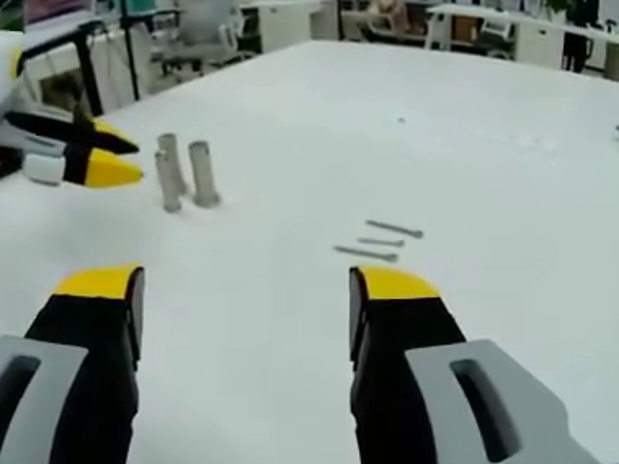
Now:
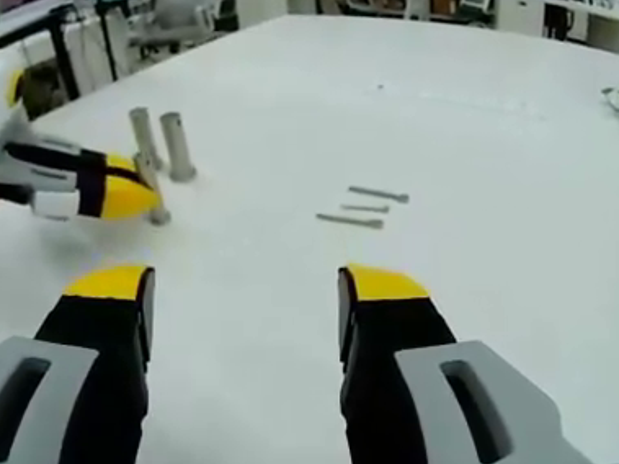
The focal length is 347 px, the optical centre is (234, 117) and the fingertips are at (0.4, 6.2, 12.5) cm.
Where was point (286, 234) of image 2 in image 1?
[302, 262]
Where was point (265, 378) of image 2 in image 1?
[275, 394]
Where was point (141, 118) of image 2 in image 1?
[169, 144]
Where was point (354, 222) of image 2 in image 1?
[370, 255]
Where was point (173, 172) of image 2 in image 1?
[198, 197]
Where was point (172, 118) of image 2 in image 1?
[200, 147]
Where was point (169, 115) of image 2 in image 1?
[197, 143]
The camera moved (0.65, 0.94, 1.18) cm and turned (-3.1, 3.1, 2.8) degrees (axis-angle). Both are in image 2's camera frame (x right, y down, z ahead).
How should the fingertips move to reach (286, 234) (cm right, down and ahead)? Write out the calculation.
Same point in image 1: (302, 262)
Lens distortion: too large to triangulate
Depth ~ 24.5 cm
Right of the camera ~ 3.9 cm
Down from the camera ~ 8.7 cm
From the fingertips = (right, down, depth) - fingertips = (3.9, 8.7, 24.5) - (0.4, 6.2, 12.5) = (3.5, 2.5, 12.0) cm
Would closing now pinch that exact spot? no
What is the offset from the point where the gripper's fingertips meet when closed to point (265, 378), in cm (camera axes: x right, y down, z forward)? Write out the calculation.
Same point in image 1: (275, 394)
Lens distortion: too large to triangulate
Depth ~ 14.3 cm
Right of the camera ~ 1.6 cm
Down from the camera ~ 13.6 cm
From the fingertips = (right, down, depth) - fingertips = (1.6, 13.6, 14.3) - (0.4, 6.2, 12.5) = (1.2, 7.4, 1.8) cm
Would closing now pinch that exact spot? no
